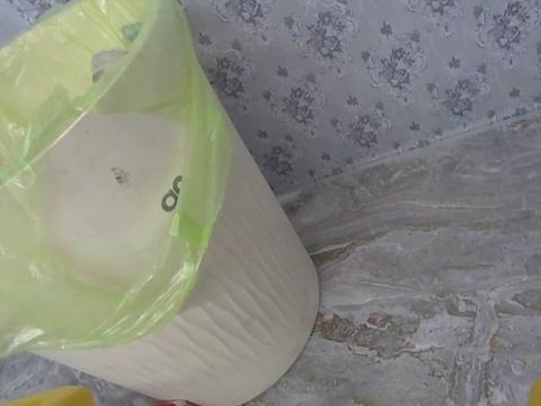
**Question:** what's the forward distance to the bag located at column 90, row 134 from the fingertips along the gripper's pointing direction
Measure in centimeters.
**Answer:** ~14 cm

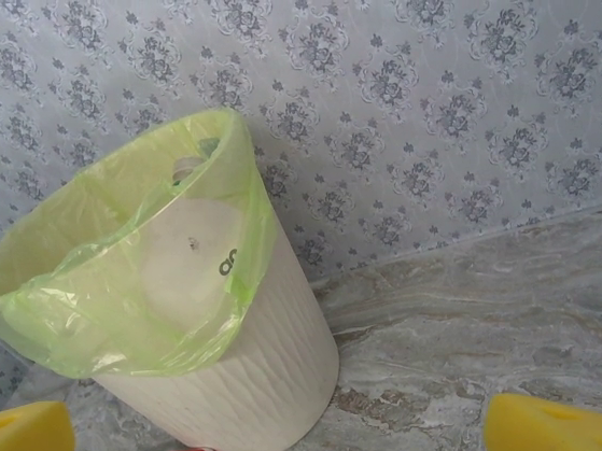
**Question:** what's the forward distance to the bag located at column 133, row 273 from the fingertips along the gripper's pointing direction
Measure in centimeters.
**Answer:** ~17 cm

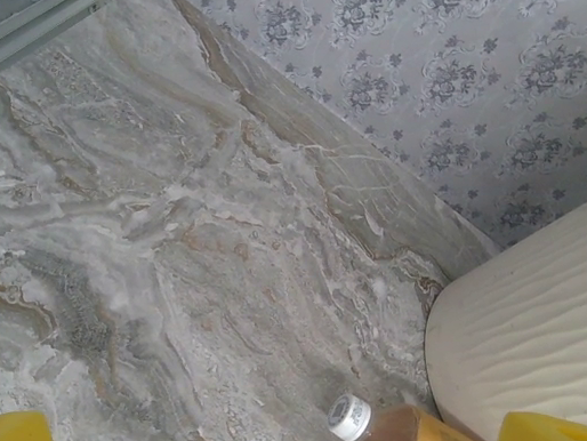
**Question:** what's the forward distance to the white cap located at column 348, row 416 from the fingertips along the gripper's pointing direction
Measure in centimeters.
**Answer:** ~16 cm

